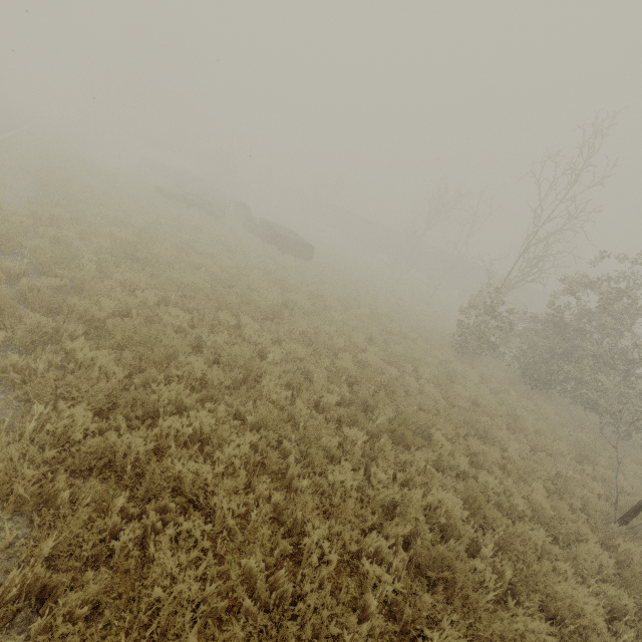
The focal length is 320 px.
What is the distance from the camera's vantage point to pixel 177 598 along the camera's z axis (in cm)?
284

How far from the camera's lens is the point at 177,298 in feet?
29.5

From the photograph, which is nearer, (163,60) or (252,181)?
(163,60)

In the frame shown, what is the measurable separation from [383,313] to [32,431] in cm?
1458

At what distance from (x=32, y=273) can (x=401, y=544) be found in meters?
9.11

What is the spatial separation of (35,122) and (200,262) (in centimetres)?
3472

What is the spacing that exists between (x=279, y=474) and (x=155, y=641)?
2.44m

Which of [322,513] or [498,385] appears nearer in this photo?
[322,513]

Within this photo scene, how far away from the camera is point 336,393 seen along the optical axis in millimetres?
7398

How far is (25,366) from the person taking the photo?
4574 mm

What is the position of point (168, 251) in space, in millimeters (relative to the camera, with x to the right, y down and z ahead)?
(-5615, -2559, 11781)

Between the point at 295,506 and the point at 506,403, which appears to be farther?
the point at 506,403

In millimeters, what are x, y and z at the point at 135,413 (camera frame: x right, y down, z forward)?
(-2822, 1415, 4895)

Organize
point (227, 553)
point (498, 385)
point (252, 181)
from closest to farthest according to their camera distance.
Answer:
point (227, 553) → point (498, 385) → point (252, 181)

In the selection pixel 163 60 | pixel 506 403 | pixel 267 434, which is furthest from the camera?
pixel 163 60

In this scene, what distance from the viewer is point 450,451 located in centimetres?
746

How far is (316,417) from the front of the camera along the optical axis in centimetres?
678

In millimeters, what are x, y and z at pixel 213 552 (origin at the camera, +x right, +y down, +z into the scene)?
(-1259, 2700, 3748)

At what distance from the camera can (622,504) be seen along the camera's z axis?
8.24 metres

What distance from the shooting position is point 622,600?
5.15 meters

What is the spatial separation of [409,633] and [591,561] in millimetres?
4070

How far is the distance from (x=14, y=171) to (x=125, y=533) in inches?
696
